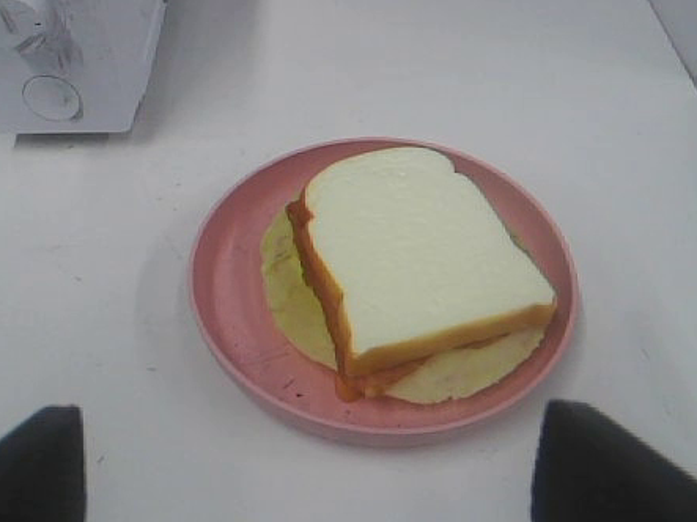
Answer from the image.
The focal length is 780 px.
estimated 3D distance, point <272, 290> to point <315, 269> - 1.4 in
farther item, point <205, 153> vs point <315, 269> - Point <205, 153>
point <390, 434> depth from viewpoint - 14.7 in
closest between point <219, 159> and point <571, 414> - Point <571, 414>
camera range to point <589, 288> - 18.2 in
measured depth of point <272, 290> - 17.1 in
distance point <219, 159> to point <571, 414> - 17.4 in
